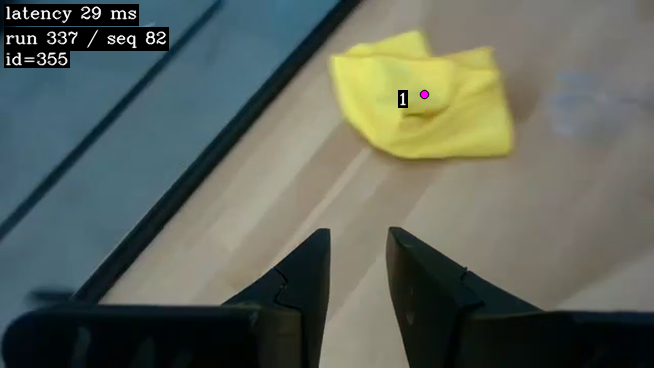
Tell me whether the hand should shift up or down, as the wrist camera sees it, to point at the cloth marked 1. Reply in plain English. Move up in the image.
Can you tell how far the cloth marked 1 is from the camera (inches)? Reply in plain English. It's roughly 15.8 in from the lens.
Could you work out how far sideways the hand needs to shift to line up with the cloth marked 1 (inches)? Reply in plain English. Around 4.1 in right.
